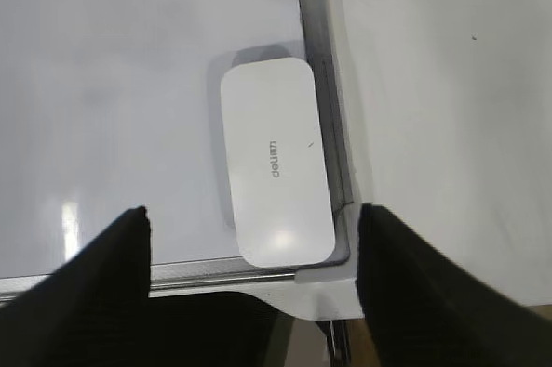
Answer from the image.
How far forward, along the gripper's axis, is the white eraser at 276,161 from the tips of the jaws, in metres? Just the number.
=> 0.153
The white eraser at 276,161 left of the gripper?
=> Nope.
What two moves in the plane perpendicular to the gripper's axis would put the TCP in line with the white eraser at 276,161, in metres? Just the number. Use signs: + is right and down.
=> 0.018, 0.056
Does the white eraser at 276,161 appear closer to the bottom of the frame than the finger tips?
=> Nope.
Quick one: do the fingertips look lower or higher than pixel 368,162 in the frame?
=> Lower.
